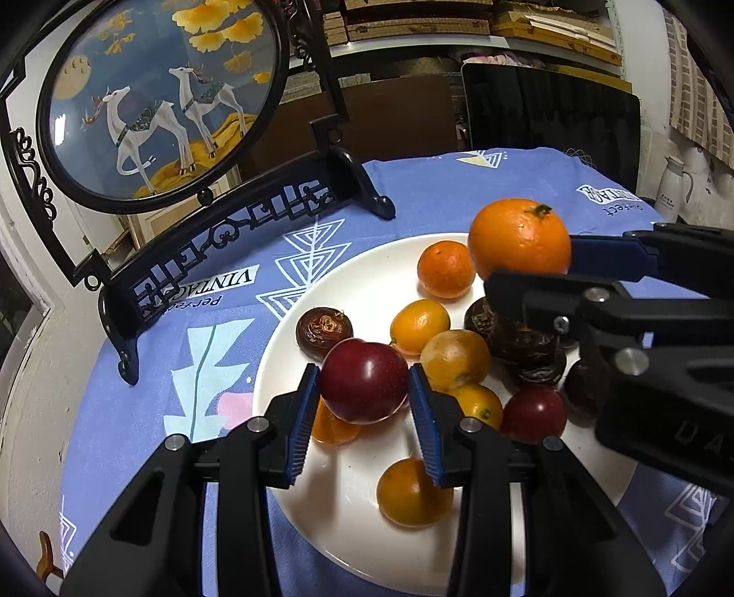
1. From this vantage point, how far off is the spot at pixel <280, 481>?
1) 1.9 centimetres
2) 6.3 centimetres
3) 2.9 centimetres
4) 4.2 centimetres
2
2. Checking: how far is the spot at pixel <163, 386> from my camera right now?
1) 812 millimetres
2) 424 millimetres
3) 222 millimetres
3
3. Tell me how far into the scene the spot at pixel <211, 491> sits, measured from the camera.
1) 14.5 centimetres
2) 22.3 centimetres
1
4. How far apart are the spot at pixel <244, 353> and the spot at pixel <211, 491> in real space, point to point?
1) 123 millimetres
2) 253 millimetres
1
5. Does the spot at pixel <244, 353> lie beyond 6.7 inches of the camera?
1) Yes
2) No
1
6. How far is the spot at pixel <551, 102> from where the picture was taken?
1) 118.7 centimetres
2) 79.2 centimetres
1
